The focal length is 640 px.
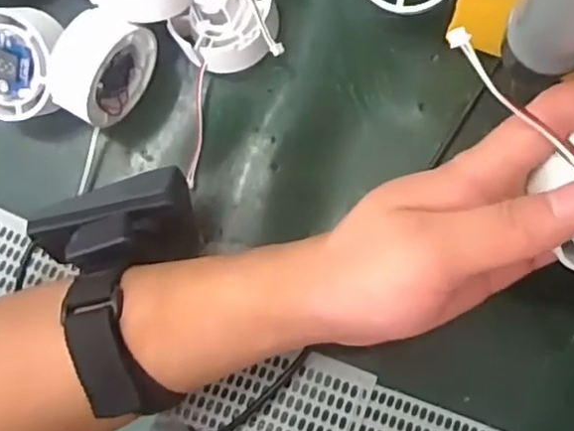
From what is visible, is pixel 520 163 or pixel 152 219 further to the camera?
pixel 152 219

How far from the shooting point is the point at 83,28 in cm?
29.9

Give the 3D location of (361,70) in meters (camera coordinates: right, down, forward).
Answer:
(0.038, -0.075, 0.329)

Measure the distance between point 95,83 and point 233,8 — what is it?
0.078 m

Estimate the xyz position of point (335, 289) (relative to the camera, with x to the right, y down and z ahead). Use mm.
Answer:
(17, 26, 229)

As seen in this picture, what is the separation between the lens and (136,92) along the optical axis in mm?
340

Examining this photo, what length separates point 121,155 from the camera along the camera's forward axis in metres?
0.344

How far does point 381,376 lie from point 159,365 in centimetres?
11.0

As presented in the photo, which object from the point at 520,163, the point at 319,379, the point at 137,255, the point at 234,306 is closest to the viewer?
the point at 520,163

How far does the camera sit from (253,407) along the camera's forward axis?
12.25 inches

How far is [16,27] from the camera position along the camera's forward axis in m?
0.313

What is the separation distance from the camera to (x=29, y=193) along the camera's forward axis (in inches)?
13.59

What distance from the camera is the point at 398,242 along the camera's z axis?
21.4 centimetres

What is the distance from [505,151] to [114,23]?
188 mm

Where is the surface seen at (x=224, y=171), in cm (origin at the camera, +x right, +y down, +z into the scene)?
(-3.2, -2.3, 33.1)

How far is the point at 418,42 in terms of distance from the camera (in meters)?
0.330

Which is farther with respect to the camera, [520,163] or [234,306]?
[234,306]

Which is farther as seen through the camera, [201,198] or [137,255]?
[201,198]

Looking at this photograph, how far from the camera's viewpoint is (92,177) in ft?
1.115

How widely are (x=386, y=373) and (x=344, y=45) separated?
166 mm

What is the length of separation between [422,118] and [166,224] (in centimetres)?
14.0

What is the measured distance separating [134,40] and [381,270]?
0.608 feet

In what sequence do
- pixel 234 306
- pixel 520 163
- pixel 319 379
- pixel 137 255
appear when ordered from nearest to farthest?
pixel 520 163
pixel 234 306
pixel 137 255
pixel 319 379
